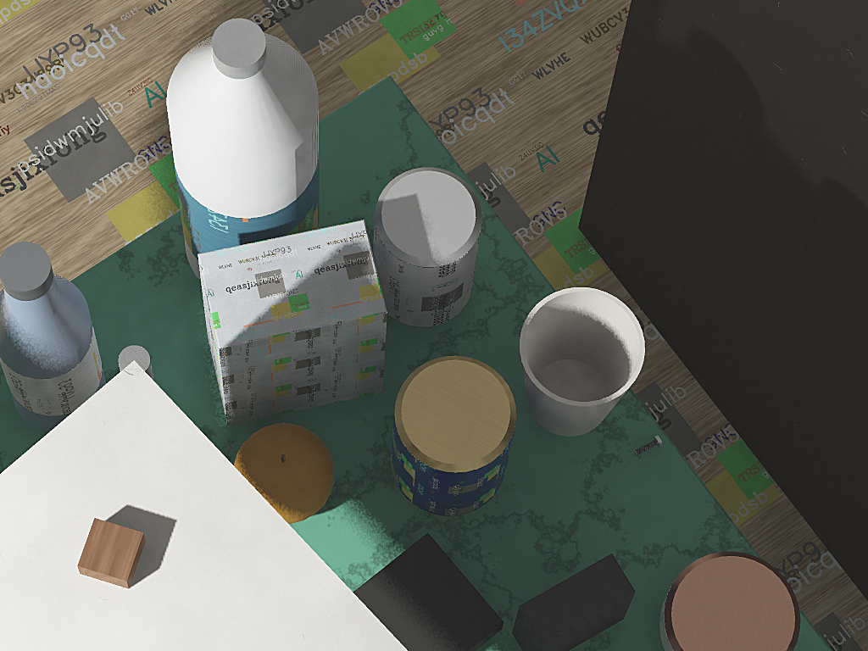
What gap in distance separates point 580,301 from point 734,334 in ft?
2.083

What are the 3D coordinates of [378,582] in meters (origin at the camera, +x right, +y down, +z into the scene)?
(-0.035, 0.160, 1.793)

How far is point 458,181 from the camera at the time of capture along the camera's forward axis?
177.4 cm

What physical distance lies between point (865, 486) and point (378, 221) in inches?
28.15

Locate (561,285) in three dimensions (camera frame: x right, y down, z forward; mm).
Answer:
(115, -36, 2591)

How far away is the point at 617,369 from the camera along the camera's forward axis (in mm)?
1823

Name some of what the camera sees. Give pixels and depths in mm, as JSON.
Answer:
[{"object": "bottle", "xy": [45, 338], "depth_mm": 1689}, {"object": "can", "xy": [426, 245], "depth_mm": 1759}]

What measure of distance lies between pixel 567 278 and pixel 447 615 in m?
0.843

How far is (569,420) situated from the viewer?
179.9 centimetres

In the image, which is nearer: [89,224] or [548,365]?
[548,365]

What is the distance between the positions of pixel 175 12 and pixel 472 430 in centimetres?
102.9

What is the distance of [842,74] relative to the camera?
189.7cm

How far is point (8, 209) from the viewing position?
2.595 meters

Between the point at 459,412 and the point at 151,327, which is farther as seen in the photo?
the point at 151,327

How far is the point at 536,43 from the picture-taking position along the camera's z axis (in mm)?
2667

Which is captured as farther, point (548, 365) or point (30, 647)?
point (548, 365)

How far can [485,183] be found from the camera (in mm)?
2620

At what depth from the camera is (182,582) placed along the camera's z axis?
151.3 cm
